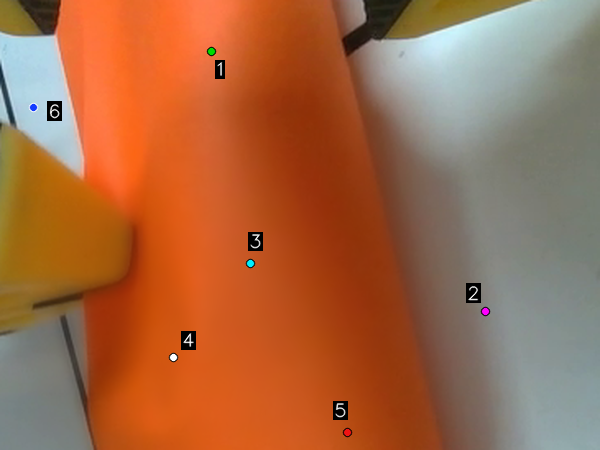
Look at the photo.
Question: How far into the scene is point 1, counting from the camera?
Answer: around 4.9 inches

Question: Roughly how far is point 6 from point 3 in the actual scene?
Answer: around 5.1 inches

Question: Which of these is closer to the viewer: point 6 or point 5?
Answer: point 5

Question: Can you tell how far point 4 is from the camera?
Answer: around 5.1 inches

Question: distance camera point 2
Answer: around 4.7 inches

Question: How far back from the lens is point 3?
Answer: around 4.6 inches

